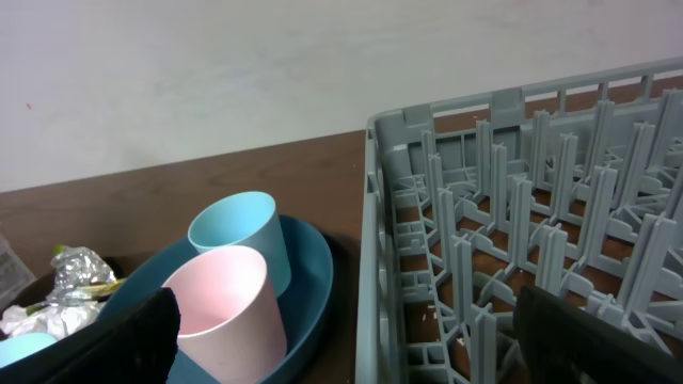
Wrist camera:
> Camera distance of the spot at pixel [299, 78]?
56.0 centimetres
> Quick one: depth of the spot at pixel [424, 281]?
28.7 centimetres
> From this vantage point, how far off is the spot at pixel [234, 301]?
25.8 centimetres
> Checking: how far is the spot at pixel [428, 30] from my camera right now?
50.1 centimetres
